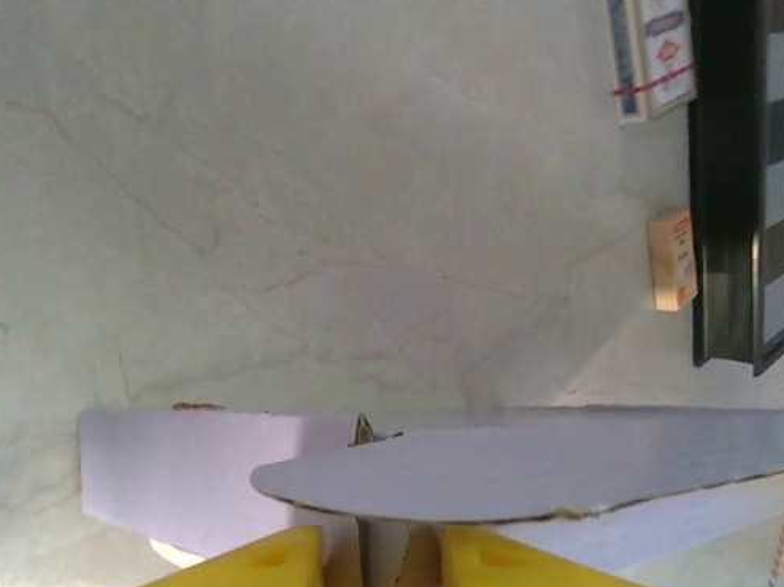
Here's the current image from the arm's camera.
The maximum extent of the box at [668, 234] is roughly 6 cm.
